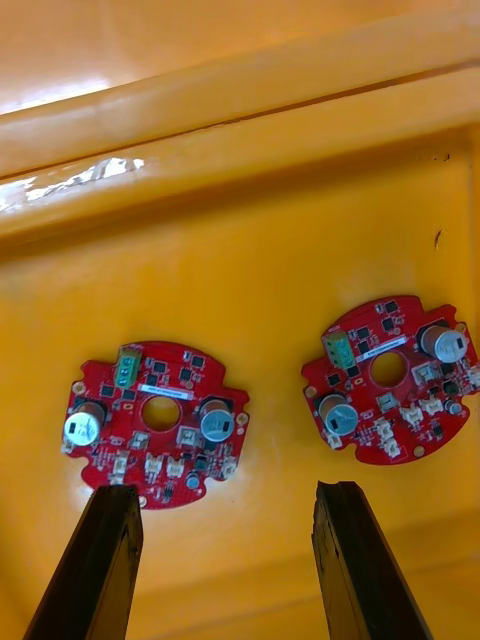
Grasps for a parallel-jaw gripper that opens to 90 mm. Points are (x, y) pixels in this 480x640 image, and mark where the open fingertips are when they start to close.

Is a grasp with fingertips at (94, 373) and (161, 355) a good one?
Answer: No

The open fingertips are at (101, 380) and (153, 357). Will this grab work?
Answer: No

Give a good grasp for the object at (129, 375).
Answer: [[93, 357], [161, 375]]

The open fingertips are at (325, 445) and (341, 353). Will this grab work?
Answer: No

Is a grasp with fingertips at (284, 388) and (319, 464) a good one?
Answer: No

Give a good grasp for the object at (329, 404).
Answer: [[304, 434], [364, 388]]

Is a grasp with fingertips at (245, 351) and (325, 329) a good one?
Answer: No

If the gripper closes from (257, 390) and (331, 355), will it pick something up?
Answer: No

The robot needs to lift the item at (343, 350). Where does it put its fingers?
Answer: [[307, 357], [366, 340]]

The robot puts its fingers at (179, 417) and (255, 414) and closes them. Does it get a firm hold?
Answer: Yes

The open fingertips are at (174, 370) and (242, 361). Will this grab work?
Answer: No

